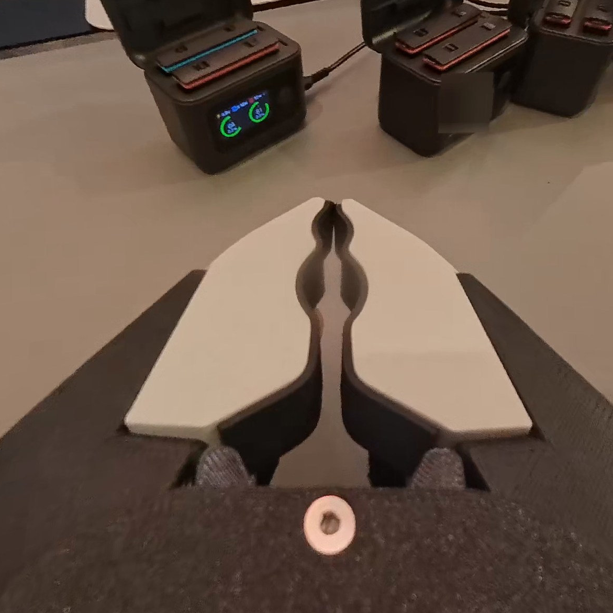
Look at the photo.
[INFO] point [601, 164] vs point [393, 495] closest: point [393, 495]
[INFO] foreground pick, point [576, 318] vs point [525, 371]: point [525, 371]
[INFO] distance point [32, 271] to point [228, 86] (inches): 5.1
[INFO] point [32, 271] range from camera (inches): 8.3
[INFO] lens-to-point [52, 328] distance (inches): 7.7
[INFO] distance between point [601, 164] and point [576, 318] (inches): 4.1
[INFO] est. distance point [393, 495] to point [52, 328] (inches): 7.3
